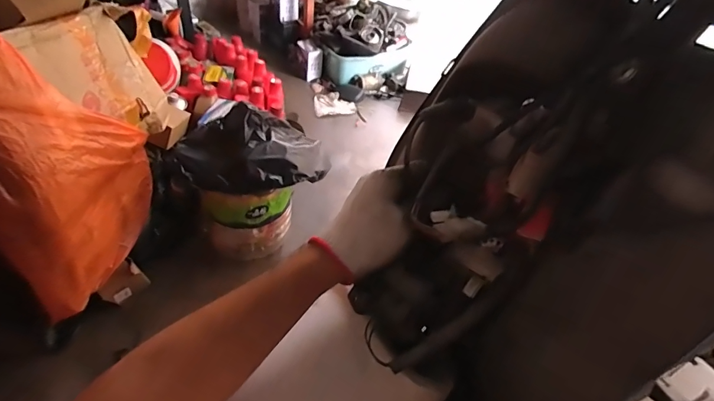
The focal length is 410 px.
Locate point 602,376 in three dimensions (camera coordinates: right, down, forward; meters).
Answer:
(0.188, 0.136, 0.328)

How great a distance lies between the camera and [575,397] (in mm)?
342

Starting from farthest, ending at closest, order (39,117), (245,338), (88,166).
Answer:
1. (88,166)
2. (39,117)
3. (245,338)

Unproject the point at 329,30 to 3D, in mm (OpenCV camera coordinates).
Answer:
(-139, -803, 1951)

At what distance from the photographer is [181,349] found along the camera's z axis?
312mm

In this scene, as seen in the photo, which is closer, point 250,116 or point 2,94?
point 2,94

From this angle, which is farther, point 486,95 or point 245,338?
point 486,95

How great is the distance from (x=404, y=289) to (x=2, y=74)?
0.636 m

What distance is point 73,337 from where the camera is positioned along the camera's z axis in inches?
36.68

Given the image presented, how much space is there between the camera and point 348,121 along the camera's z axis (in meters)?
1.844

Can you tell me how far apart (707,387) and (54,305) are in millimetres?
1519

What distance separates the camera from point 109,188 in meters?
0.844

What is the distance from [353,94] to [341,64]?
146 millimetres

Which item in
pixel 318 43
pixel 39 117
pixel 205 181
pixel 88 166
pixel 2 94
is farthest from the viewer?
pixel 318 43

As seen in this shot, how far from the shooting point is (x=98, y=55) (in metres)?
0.762

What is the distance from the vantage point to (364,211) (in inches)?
14.38

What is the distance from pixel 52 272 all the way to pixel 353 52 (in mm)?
1554

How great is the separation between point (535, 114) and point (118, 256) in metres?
0.939

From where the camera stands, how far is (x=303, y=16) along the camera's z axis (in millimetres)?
2082

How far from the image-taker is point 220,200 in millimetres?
999

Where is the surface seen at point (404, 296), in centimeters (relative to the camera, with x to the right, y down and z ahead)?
(4.0, 8.5, 36.0)

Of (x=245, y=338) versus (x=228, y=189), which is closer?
(x=245, y=338)

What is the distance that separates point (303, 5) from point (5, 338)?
1886 mm
